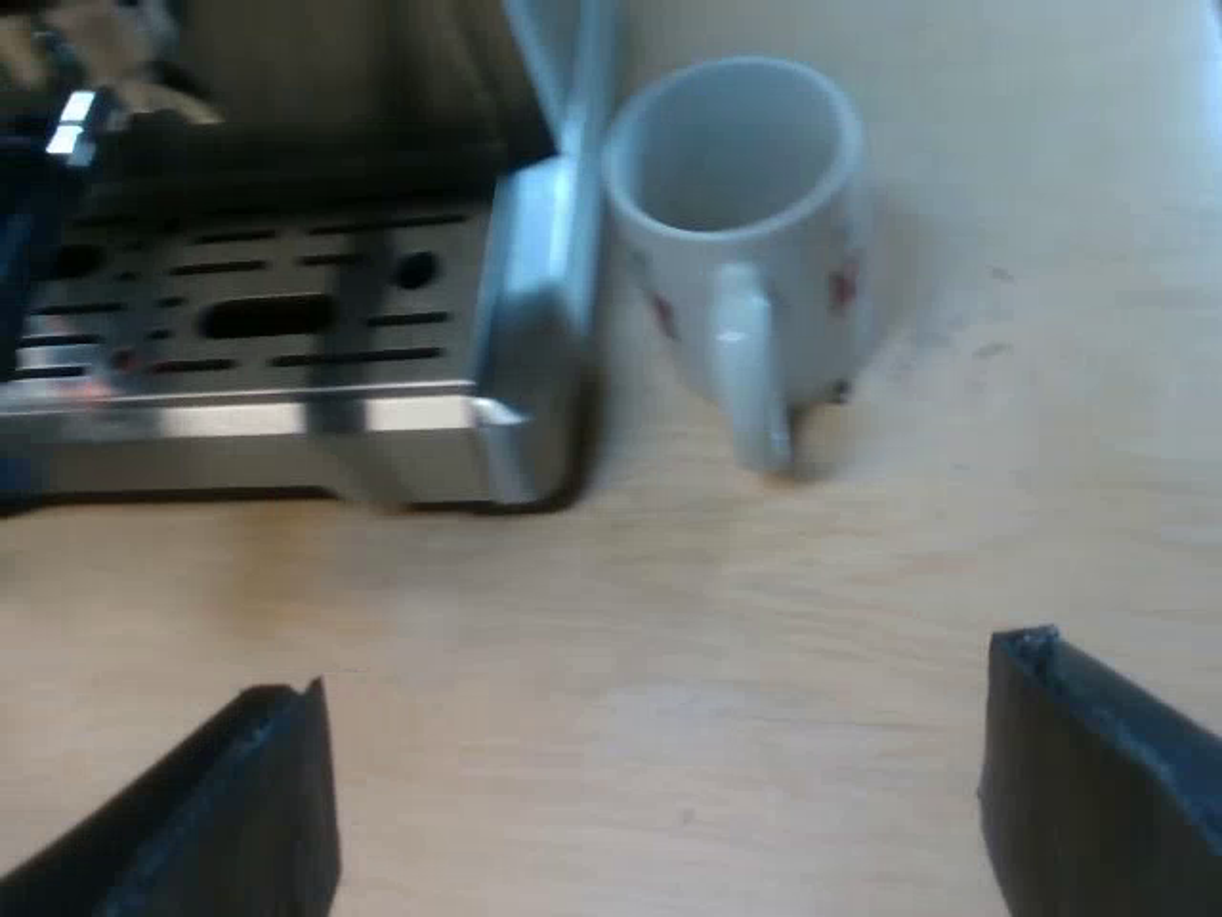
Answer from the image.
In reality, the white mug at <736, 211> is 0.080 m wide.
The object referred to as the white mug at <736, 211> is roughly 0.142 m long.
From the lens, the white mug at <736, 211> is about 0.439 m away.
